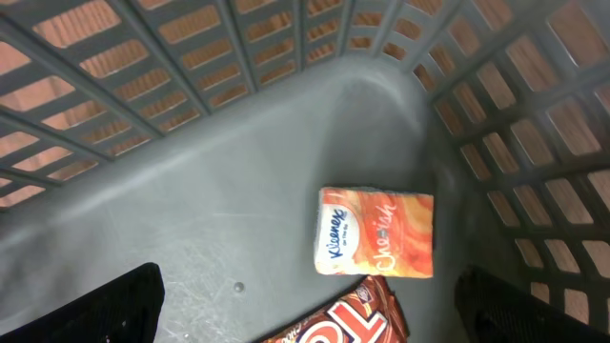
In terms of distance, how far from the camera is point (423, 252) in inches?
7.58

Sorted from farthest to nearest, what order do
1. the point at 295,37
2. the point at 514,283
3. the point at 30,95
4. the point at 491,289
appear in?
the point at 514,283, the point at 295,37, the point at 30,95, the point at 491,289

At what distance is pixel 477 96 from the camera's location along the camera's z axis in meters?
0.182

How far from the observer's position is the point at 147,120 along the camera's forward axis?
0.185 metres

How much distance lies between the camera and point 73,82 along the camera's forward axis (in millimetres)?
134

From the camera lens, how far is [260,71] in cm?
19.6

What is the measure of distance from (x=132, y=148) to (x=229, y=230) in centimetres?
8.4

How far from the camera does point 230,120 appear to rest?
22.3 cm

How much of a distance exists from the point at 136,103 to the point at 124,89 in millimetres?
15

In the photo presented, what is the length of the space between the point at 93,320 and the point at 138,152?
0.540 feet

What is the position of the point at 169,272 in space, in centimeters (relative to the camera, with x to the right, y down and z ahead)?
(-9.5, 7.0, 21.2)

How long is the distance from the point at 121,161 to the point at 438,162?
0.225 m

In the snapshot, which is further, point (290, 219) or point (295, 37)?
point (290, 219)

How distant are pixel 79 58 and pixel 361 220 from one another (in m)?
0.161

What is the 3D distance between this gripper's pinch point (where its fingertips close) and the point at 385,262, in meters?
0.110

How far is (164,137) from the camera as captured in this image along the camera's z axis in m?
0.212

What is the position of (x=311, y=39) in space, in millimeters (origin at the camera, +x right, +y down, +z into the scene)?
(2, -82, 190)

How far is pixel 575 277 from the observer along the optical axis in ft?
0.564

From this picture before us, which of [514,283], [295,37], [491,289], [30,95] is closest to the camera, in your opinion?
[491,289]

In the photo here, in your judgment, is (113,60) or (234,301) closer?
(113,60)

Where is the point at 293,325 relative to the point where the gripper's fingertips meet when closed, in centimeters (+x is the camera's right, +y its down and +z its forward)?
(-0.8, 6.7, 10.7)

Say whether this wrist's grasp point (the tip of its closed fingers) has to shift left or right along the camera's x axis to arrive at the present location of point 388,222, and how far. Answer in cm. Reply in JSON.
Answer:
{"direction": "right", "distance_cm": 5.2}

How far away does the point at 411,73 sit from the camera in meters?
0.223

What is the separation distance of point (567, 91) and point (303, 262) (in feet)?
0.568

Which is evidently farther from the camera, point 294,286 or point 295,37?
point 294,286

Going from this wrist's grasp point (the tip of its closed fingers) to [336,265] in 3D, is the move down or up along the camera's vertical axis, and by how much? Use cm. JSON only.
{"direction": "down", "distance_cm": 2.3}

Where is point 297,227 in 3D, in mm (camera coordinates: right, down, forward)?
(-7, 39, 219)
